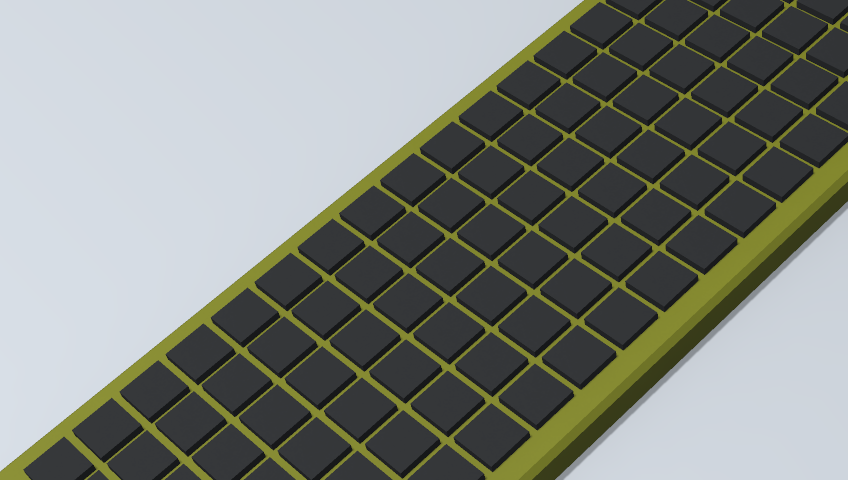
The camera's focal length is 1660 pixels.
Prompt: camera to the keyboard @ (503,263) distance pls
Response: 21.0 inches

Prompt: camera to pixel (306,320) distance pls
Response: 20.9 inches

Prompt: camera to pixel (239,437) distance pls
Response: 19.9 inches

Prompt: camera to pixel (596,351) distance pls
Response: 19.8 inches

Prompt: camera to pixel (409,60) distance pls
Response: 24.7 inches

